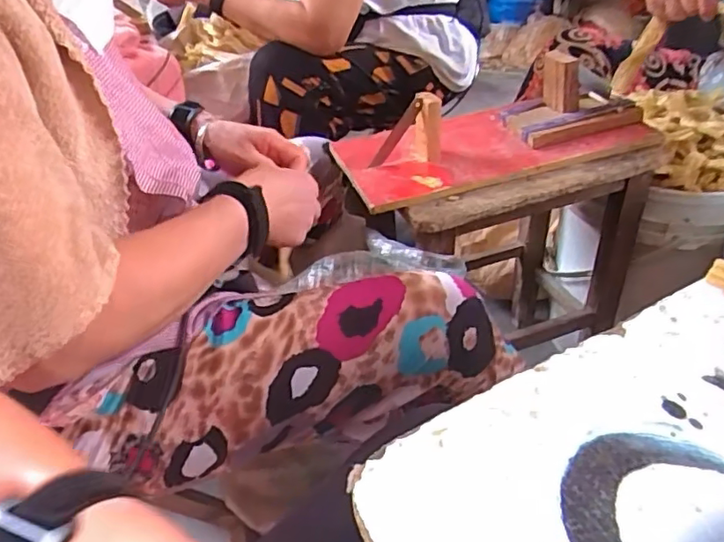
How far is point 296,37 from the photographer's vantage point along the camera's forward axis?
1080 millimetres

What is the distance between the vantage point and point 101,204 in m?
0.466

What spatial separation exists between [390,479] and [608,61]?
3.381 ft

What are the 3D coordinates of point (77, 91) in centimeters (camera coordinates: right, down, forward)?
(-20.6, -13.1, 43.9)

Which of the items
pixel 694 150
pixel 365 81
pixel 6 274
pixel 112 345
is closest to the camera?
pixel 6 274

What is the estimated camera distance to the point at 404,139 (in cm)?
76.9

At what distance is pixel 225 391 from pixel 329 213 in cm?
43.2

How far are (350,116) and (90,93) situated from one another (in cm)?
76.6

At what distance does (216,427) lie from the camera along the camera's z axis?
51.1 centimetres

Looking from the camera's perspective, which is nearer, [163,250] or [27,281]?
[27,281]

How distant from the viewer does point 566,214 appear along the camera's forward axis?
3.012 ft

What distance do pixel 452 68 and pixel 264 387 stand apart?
34.81 inches

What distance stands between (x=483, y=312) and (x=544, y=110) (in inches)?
13.53

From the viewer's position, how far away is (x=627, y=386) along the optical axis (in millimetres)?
368

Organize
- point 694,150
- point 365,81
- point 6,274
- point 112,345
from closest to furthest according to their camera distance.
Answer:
point 6,274 → point 112,345 → point 694,150 → point 365,81

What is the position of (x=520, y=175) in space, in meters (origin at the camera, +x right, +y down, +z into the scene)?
(0.184, -0.111, 0.702)

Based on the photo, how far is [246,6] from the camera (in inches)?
42.23

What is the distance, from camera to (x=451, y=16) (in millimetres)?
1200

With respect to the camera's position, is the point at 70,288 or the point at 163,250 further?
the point at 163,250

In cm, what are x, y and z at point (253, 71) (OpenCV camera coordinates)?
(-20.6, -37.8, 114.6)

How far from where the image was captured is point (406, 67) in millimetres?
1172

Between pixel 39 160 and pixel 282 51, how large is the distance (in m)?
0.820

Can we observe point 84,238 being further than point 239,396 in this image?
No
